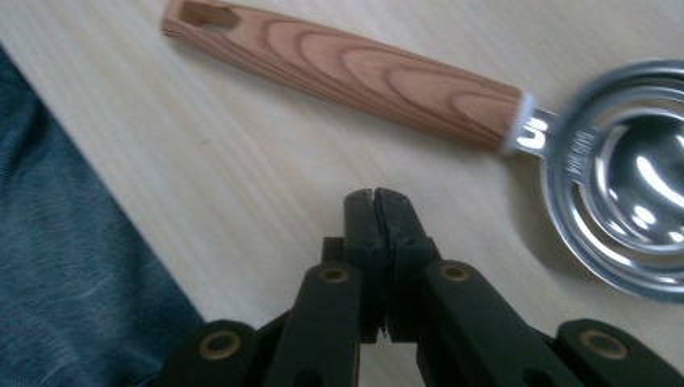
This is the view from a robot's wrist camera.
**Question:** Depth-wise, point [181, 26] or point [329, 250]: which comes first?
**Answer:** point [329, 250]

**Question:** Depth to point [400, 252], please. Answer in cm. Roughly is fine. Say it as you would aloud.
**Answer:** seven centimetres

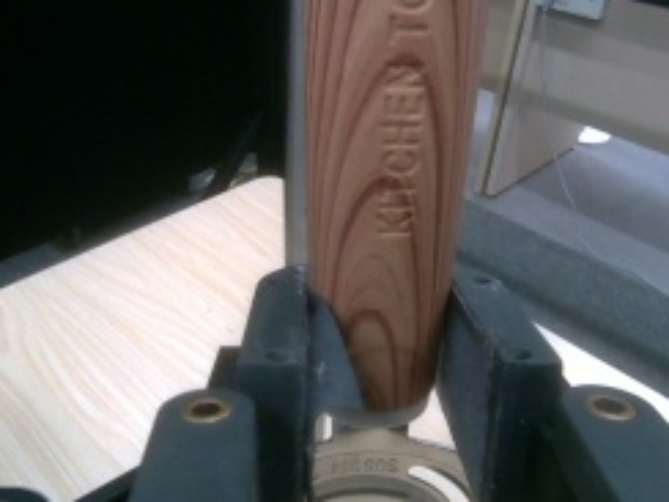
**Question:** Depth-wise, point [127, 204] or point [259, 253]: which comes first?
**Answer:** point [259, 253]

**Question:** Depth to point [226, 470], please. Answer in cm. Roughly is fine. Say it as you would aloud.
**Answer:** six centimetres

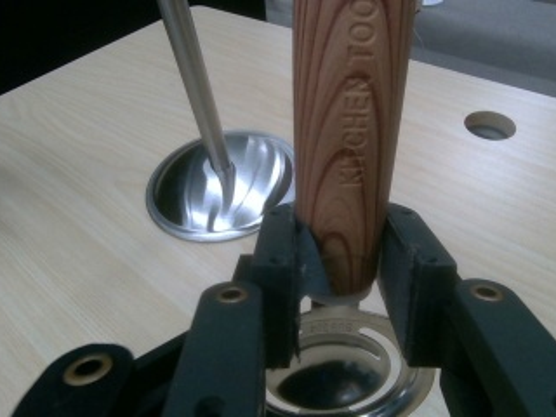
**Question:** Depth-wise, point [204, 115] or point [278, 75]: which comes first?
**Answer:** point [204, 115]

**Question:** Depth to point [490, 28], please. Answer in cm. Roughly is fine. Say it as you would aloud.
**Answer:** one hundred eighty centimetres

